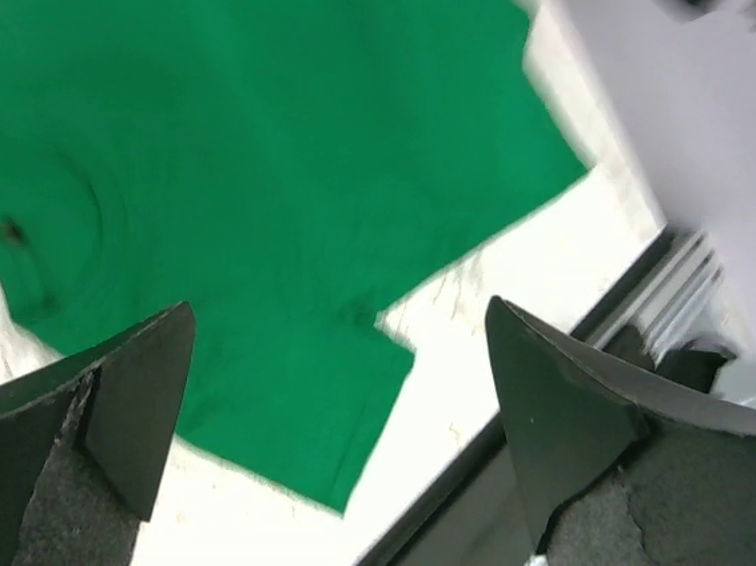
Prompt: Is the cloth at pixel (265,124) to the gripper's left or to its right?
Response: left

